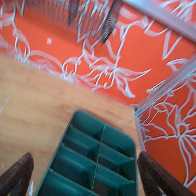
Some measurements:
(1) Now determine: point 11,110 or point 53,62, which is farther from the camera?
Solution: point 53,62
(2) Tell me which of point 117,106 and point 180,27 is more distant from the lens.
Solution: point 117,106
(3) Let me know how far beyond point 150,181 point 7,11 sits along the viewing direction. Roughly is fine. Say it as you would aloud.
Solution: thirty centimetres
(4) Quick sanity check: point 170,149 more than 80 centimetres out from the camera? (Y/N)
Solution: N
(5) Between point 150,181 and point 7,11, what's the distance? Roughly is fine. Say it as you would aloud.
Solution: sixty-three centimetres
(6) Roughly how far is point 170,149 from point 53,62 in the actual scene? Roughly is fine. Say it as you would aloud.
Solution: sixty-two centimetres
